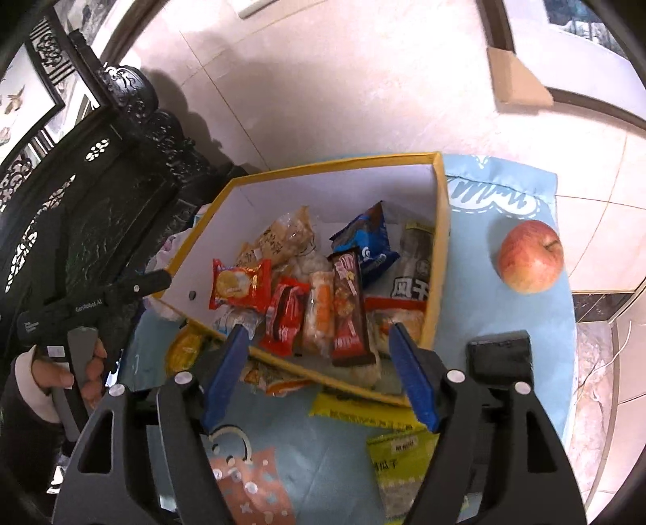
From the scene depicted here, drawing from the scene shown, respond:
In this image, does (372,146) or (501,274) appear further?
(372,146)

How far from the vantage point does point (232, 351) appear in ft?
0.299

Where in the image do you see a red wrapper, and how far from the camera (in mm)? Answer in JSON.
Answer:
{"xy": [285, 319], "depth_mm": 243}

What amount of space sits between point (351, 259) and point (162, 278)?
181mm

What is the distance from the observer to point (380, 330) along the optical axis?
0.202 m

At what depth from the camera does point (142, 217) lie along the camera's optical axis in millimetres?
448

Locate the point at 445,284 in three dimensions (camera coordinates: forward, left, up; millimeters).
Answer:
(260, -143, -23)

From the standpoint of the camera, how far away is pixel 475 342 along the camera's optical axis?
20.5 cm

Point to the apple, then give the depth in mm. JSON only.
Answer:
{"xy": [531, 257], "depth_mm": 167}

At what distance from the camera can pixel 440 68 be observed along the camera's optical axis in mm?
245

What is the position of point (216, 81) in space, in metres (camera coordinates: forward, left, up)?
(0.350, 0.200, 0.352)

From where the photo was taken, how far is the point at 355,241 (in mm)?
274

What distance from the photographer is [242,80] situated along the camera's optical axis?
1.136 feet

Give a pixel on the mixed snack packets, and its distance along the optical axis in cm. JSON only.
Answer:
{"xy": [347, 299], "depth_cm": 22.0}

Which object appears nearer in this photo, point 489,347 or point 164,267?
point 489,347

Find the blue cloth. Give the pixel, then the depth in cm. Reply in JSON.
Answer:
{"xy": [505, 194], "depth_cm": 28.9}

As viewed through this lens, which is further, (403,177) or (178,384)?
(403,177)

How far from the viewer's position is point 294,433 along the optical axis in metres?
0.226

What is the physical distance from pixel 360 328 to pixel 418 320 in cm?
5.0

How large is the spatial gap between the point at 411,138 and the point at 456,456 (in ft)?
1.439

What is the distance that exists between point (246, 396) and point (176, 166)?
50.2 centimetres

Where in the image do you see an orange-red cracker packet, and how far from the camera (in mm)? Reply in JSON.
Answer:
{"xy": [238, 285], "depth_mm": 276}

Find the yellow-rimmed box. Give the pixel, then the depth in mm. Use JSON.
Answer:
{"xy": [441, 210], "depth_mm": 179}
